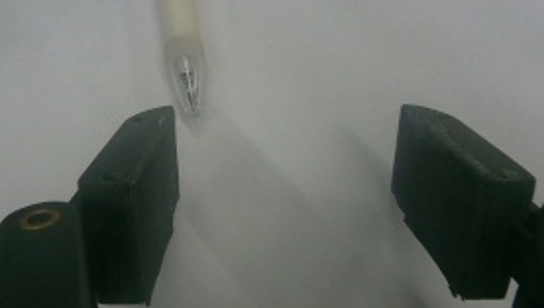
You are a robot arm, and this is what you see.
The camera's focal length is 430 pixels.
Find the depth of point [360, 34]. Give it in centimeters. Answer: 13.2 cm
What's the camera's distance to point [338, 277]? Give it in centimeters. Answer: 10.4 cm
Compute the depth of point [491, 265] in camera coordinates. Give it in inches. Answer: 2.9 in
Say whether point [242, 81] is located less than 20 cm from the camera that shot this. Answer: yes
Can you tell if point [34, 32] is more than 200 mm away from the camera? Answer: no
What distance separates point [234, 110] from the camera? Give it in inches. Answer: 4.8 in
